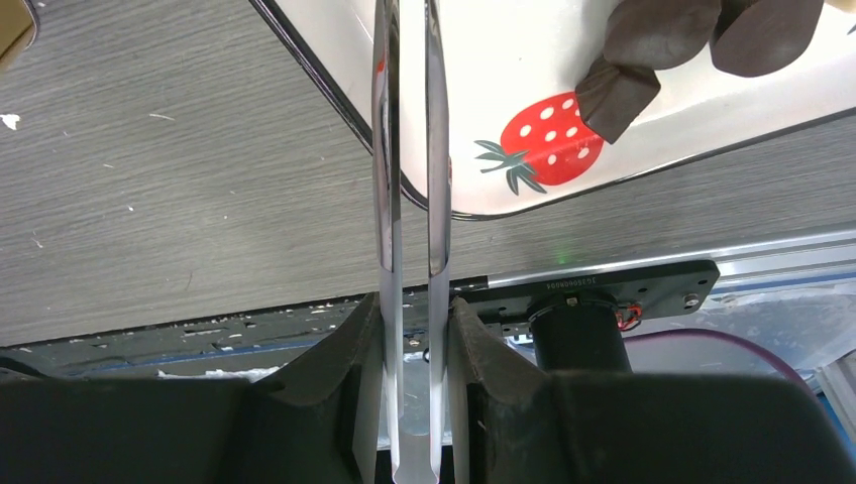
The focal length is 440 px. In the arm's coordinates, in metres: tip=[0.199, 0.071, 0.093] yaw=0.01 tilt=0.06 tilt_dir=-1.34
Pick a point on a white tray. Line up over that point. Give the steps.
White tray: at (506, 71)
Where the gripper would land: (412, 149)
Error right in the image ≈ 0.037 m
Error up in the image ≈ 0.035 m
Image right, in the arm's axes = (cos(yaw), sin(yaw)) = (cos(0.01), sin(0.01)) = (1.000, 0.010)
Image up, in the arm's axes = (-sin(yaw), cos(yaw)) = (-0.010, 1.000)
Move = error right · image right + error up · image up = 0.037 · (1.000, 0.010) + 0.035 · (-0.010, 1.000) = (0.037, 0.035) m
Target = tip + move = (0.199, 0.071) + (0.037, 0.035) = (0.236, 0.106) m
Length of the move = √(0.037² + 0.035²) = 0.051 m
Lined up already (within 0.02 m)? 0.051 ≥ 0.02, so no
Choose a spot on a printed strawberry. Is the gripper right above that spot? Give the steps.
Printed strawberry: at (546, 136)
Where the gripper would land: (412, 149)
Error right in the image ≈ 0.061 m
Error up in the image ≈ 0.001 m
Image right, in the arm's axes = (cos(yaw), sin(yaw)) = (cos(0.01), sin(0.01)) = (1.000, 0.010)
Image up, in the arm's axes = (-sin(yaw), cos(yaw)) = (-0.010, 1.000)
Move = error right · image right + error up · image up = 0.061 · (1.000, 0.010) + 0.001 · (-0.010, 1.000) = (0.061, 0.002) m
Target = tip + move = (0.199, 0.071) + (0.061, 0.002) = (0.260, 0.073) m
Length of the move = √(0.061² + 0.002²) = 0.061 m
Lined up (within 0.02 m)? 0.061 ≥ 0.02, so no
